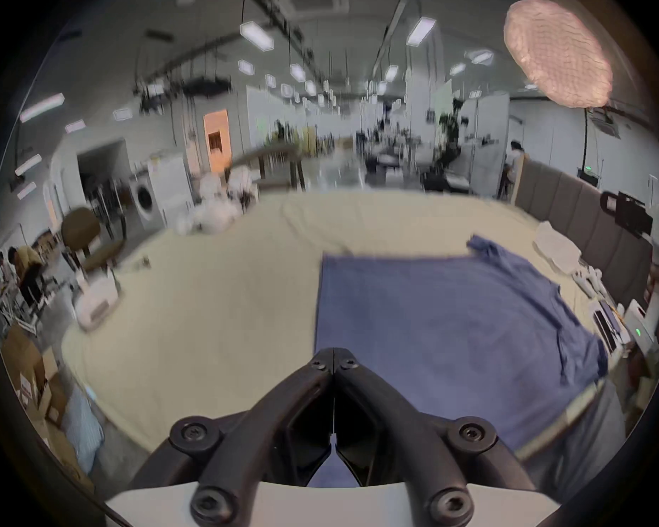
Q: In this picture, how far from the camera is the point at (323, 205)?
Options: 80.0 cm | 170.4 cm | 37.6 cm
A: 80.0 cm
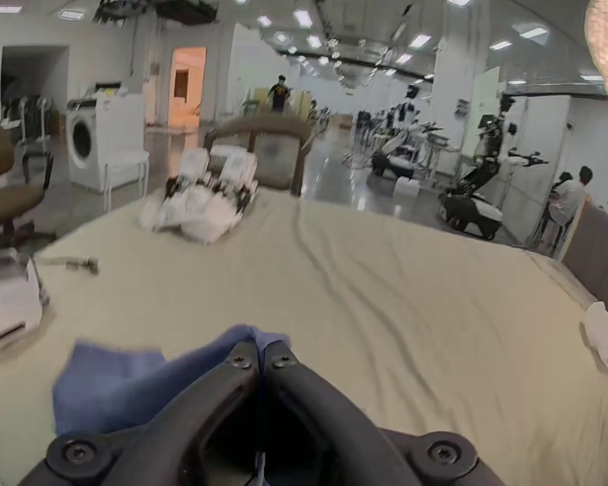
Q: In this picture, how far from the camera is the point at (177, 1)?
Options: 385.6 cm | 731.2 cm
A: 385.6 cm
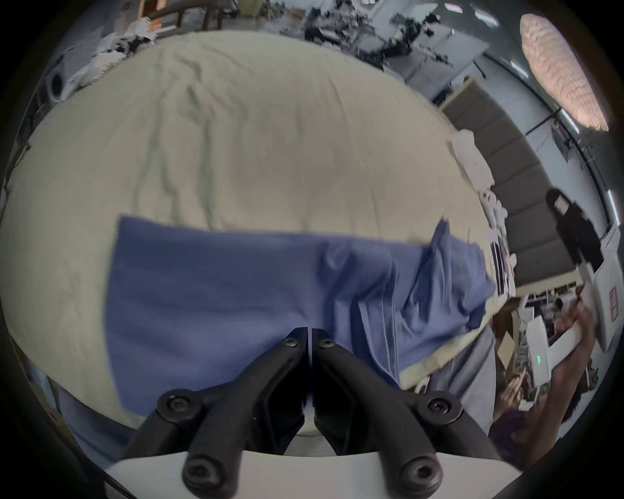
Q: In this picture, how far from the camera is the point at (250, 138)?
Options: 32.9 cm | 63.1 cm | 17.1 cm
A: 17.1 cm
